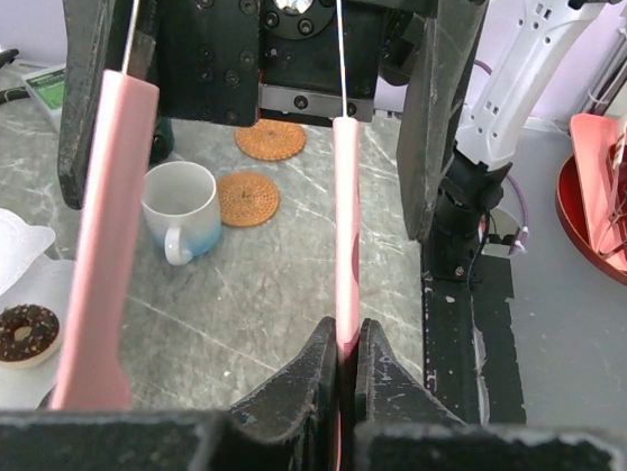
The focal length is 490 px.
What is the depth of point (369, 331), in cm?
12.7
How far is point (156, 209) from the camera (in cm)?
58.5
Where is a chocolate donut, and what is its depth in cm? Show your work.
Pixel: (23, 333)
Opposite edges: (21, 305), (21, 367)
Apparent size = 367 - 305 = 62 px
Physical size ≈ 6.7 cm
Depth = focal length · physical size / apparent size = 490 · 6.7 / 62 = 53.0 cm
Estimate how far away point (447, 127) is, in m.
0.140
